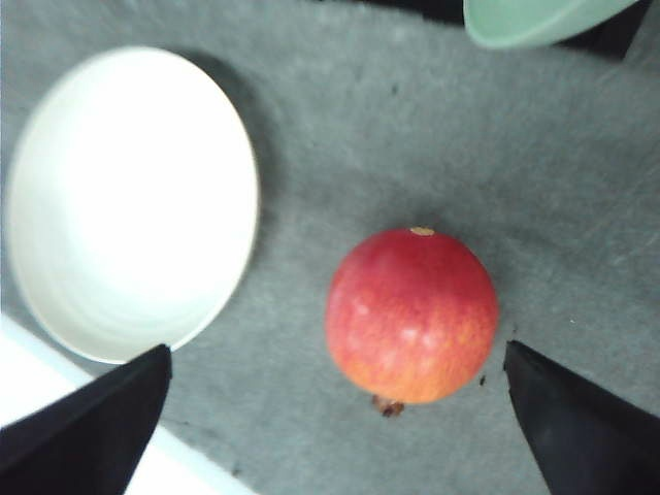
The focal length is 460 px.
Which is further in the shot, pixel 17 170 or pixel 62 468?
pixel 17 170

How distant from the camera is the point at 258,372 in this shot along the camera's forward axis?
0.953 ft

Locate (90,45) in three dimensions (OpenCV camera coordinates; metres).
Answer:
(-0.184, -0.148, 0.346)

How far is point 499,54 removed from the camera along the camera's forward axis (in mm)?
247

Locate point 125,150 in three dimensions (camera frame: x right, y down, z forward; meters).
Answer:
(-0.148, -0.067, 0.326)

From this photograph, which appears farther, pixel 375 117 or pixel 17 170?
pixel 17 170

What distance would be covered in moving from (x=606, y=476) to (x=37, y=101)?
426mm

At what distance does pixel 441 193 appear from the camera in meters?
0.254

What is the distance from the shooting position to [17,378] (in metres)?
0.360

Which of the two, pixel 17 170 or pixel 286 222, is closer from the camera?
pixel 286 222

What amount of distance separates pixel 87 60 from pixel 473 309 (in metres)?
0.331

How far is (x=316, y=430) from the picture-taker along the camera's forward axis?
0.277 meters

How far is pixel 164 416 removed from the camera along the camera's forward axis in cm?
31.2

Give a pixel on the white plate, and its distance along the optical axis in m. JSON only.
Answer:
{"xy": [128, 197], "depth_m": 0.323}

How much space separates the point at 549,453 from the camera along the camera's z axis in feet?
0.304

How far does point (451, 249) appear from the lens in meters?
0.205

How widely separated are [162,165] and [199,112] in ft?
0.147

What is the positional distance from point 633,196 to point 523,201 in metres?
0.049
